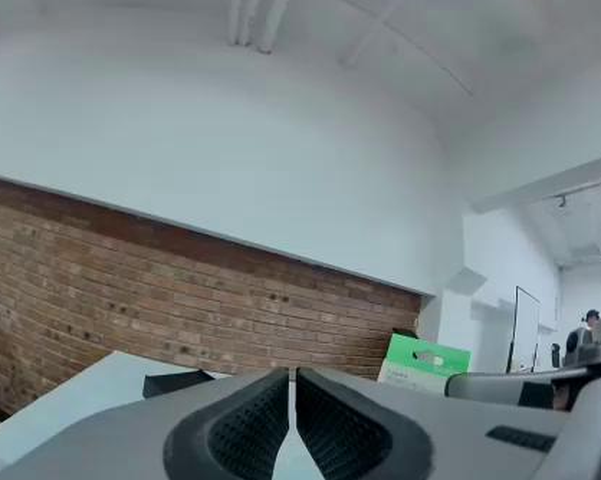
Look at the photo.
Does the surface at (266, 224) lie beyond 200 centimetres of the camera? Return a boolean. False
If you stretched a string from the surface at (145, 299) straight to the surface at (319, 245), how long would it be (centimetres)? About 89.4 centimetres.
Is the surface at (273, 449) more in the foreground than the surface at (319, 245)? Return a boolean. True
